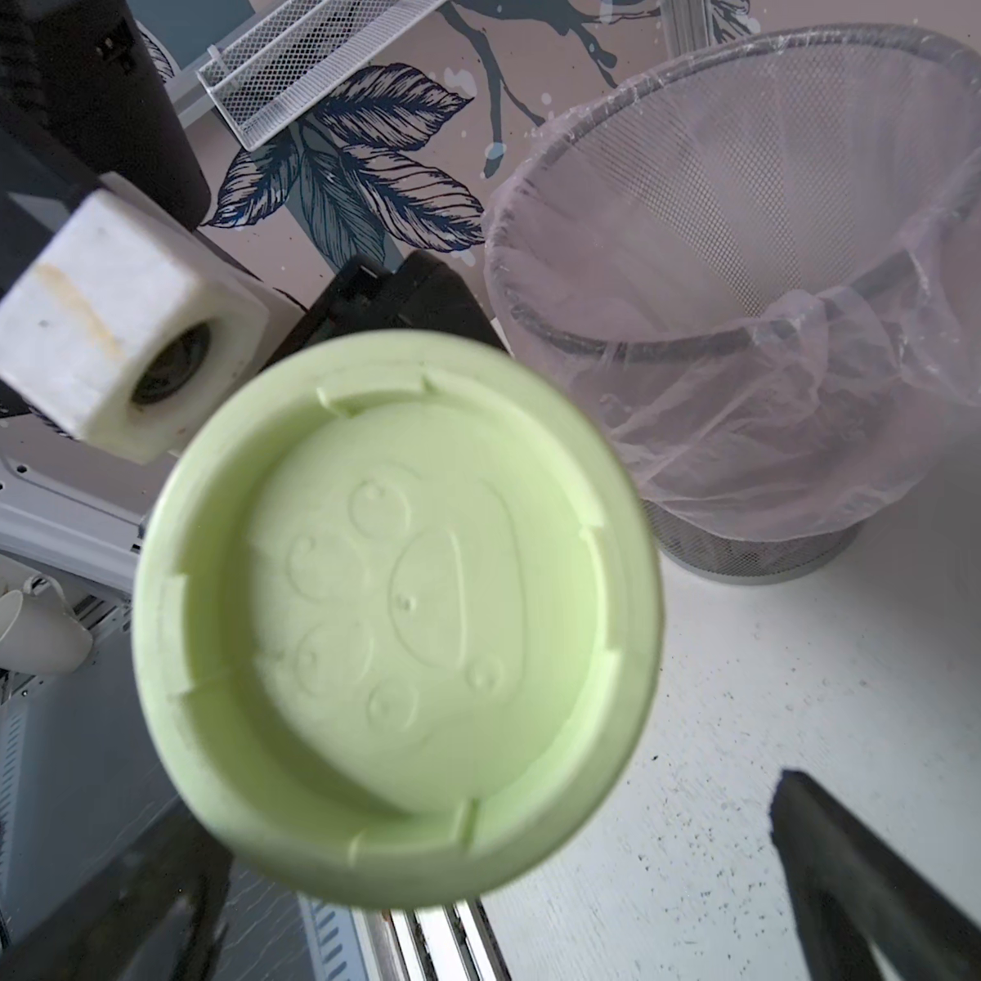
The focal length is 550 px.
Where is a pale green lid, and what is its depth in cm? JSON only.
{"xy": [398, 598], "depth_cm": 8.6}
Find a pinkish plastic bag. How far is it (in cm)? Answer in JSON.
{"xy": [714, 209], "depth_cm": 39.3}
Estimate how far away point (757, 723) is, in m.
0.382
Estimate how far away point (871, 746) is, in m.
0.349
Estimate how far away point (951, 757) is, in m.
0.331
